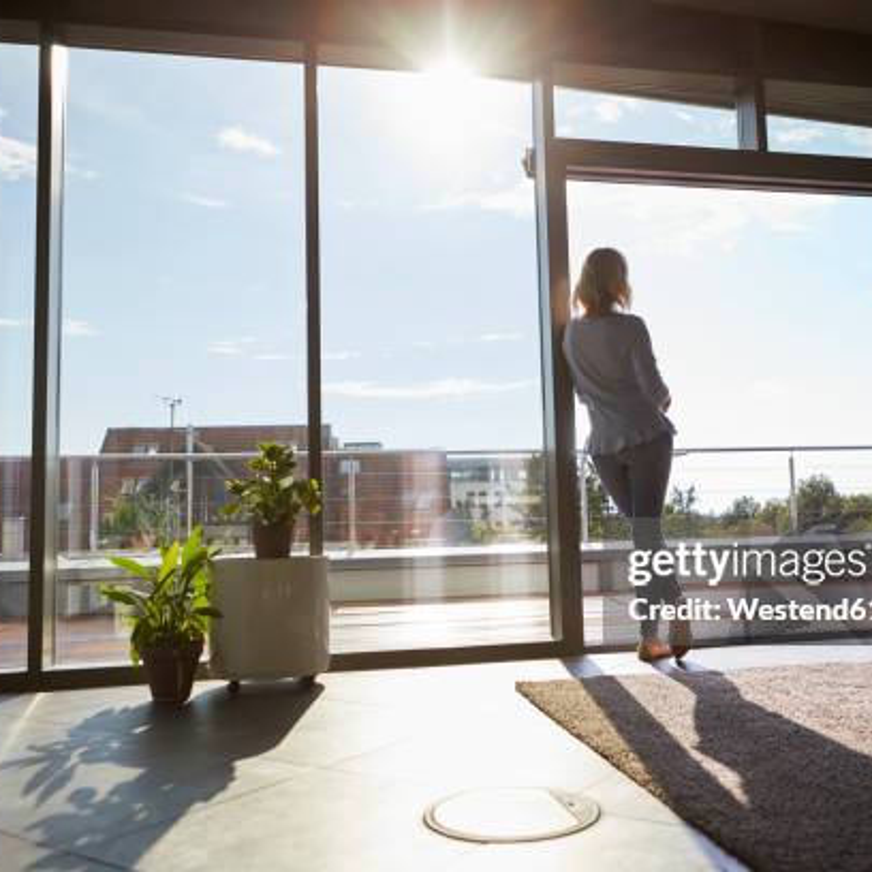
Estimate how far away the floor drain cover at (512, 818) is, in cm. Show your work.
Edges: (421, 814), (601, 814)
True size ≈ 32.5 cm
Size in pixels = 601 - 421 = 180 px
Focal length ≈ 890 px
Depth = focal length × true size / size in pixels = 890 × 32.5 / 180 = 160.7 cm
